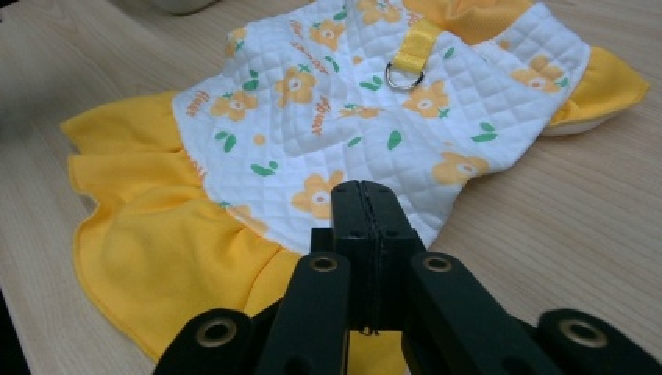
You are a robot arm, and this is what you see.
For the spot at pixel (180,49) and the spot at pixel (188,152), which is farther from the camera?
It's the spot at pixel (180,49).
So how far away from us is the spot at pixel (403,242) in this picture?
Looks like 0.078 meters.
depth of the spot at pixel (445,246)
It's about 0.161 meters away.
